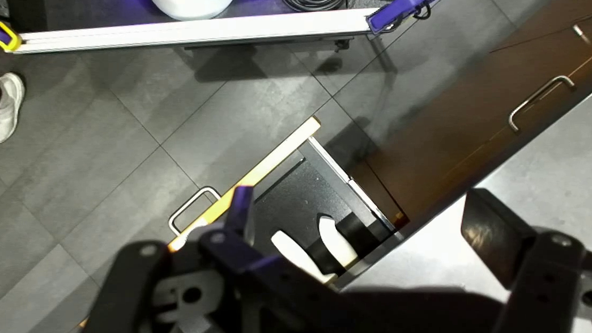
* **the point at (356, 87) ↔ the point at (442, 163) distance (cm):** 69.4
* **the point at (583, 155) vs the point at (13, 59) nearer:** point at (583, 155)
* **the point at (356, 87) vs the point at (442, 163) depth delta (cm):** 63.7
